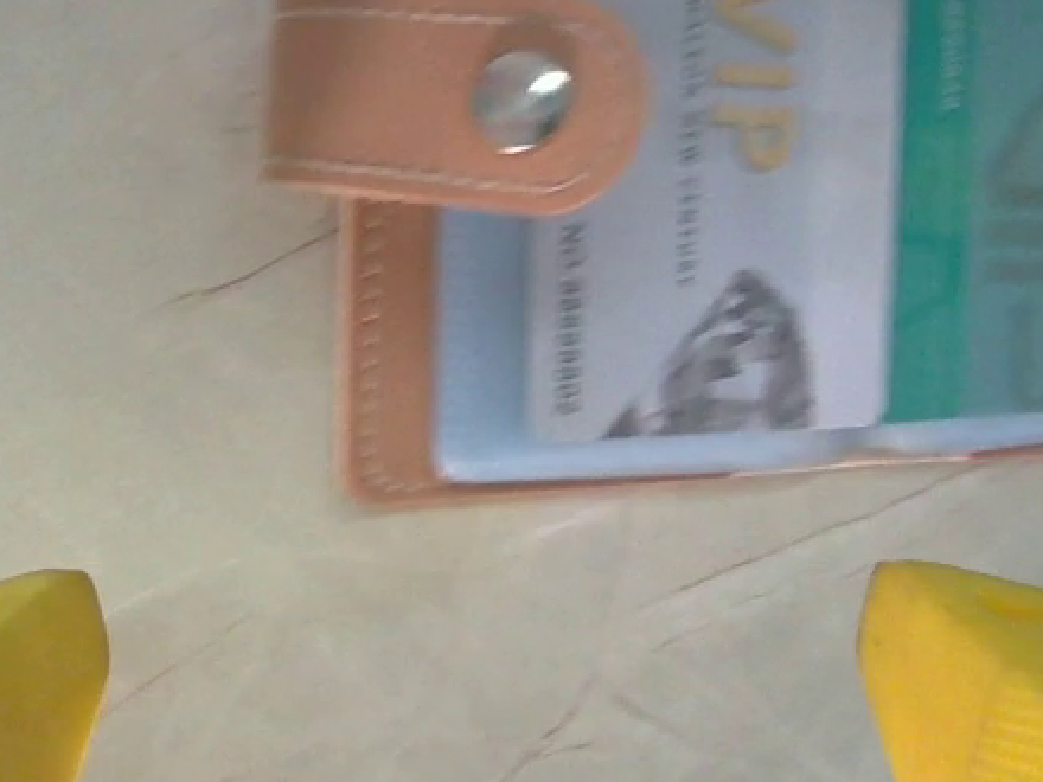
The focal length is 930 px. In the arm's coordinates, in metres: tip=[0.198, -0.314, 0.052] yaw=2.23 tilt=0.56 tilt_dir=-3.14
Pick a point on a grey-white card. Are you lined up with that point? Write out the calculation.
Grey-white card: pixel (724, 143)
Going straight down, the gripper lands at: (388, 523)
Gap right in the picture ≈ 0.043 m
Gap up in the picture ≈ 0.050 m
Picture right, in the arm's axes = (cos(yaw), sin(yaw)) = (cos(2.23), sin(2.23)) = (-0.612, 0.790)
Picture up, in the arm's axes = (-sin(yaw), cos(yaw)) = (-0.790, -0.612)
Move = gap right * picture right + gap up * picture up = 0.043 * (-0.612, 0.790) + 0.050 * (-0.790, -0.612) = (-0.066, 0.003) m
Goal = tip + move = (0.198, -0.314) + (-0.066, 0.003) = (0.132, -0.311) m
Distance to move = sqrt((-0.066)^2 + 0.003^2) = 0.066 m
Lined up (within 0.02 m)? 0.066 >= 0.02, so no
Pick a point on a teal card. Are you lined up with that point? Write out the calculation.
Teal card: pixel (1032, 143)
Going straight down, the gripper lands at: (388, 523)
Gap right in the picture ≈ 0.097 m
Gap up in the picture ≈ 0.052 m
Picture right, in the arm's axes = (cos(yaw), sin(yaw)) = (cos(2.23), sin(2.23)) = (-0.612, 0.790)
Picture up, in the arm's axes = (-sin(yaw), cos(yaw)) = (-0.790, -0.612)
Move = gap right * picture right + gap up * picture up = 0.097 * (-0.612, 0.790) + 0.052 * (-0.790, -0.612) = (-0.100, 0.045) m
Goal = tip + move = (0.198, -0.314) + (-0.100, 0.045) = (0.098, -0.269) m
Distance to move = sqrt((-0.100)^2 + 0.045^2) = 0.110 m
Lined up (within 0.02 m)? 0.110 >= 0.02, so no
